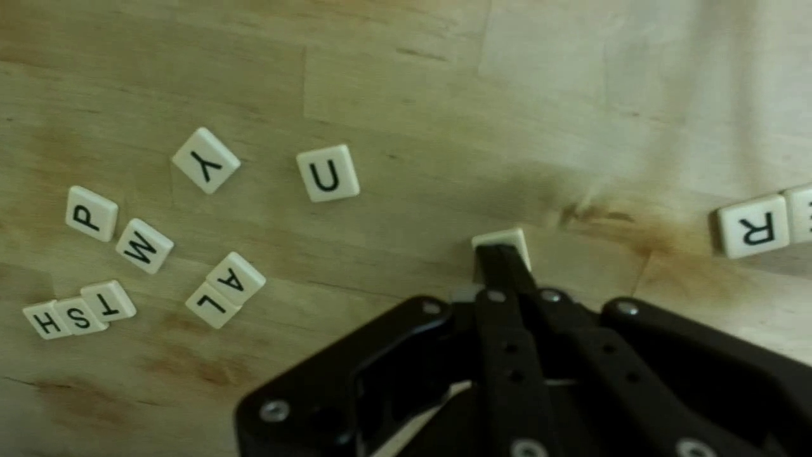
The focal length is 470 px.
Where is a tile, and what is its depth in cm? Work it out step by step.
Pixel: (325, 164)
Edge pixels: (303, 180), (353, 168)
Span in pixels = √((353 - 303)² + (180 - 168)²) = 51 px
Physical span ≈ 1.9 cm
Depth = focal length × physical span / span in pixels = 470 × 1.9 / 51 = 17.5 cm
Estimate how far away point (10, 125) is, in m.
0.18
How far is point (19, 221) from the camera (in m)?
0.20
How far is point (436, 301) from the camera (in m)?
0.12
